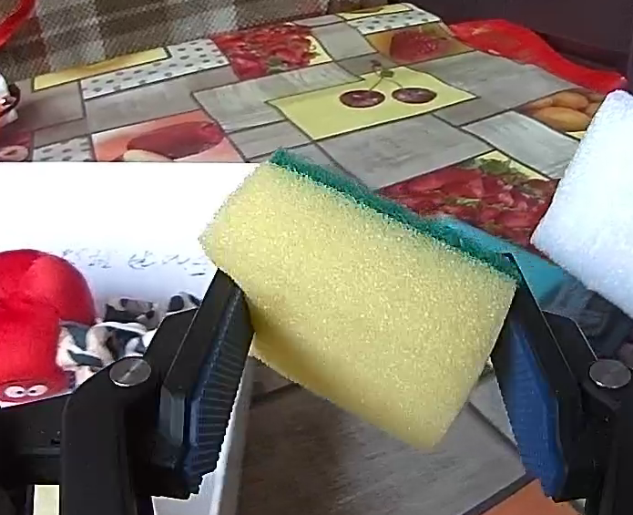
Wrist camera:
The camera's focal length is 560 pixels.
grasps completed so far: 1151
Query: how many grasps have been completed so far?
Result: 1151 grasps
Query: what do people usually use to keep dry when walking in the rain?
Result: an umbrella or raincoat
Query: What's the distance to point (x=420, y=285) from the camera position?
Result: 9.5 cm
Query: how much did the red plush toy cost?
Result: can't tell from the photo
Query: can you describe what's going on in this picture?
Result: a black gripper with blue pads is holding a yellow and green sponge above a fruit-patterned tablecloth, with a white box and a red plush toy to the left.
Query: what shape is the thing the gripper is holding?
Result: a rectangular block
